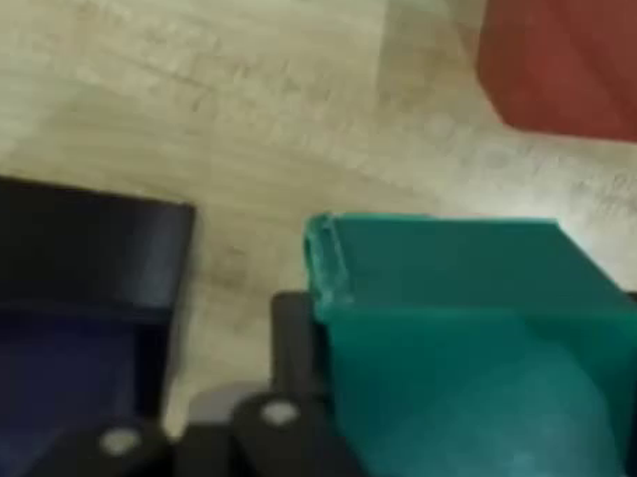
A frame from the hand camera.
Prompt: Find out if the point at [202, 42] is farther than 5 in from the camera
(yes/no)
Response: yes

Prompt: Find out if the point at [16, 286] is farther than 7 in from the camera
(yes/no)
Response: yes

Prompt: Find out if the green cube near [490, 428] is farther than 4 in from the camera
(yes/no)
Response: yes

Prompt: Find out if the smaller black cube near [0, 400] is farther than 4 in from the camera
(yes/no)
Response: yes

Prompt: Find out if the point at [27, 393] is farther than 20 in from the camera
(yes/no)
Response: no

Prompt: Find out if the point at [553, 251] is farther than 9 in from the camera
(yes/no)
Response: no

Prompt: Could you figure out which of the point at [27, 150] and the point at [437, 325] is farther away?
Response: point at [27, 150]

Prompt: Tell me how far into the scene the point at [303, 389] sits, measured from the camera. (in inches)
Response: 5.2

